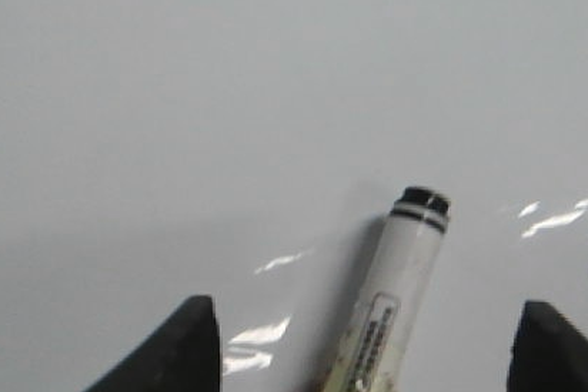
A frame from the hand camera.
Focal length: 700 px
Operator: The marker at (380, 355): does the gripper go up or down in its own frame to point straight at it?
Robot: down
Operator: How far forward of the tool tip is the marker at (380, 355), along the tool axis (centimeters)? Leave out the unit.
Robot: 4.1
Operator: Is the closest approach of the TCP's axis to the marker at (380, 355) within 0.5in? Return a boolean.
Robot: false
